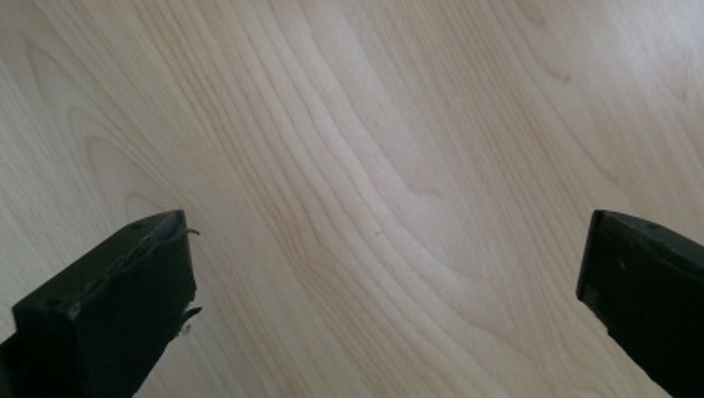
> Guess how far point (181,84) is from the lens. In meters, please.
0.179 meters
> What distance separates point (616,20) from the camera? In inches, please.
8.5 inches
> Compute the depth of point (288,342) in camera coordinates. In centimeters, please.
19.4 centimeters
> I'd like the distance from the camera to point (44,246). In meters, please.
0.173 meters
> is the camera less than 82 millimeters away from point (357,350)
No
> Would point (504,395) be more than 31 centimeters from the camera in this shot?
No
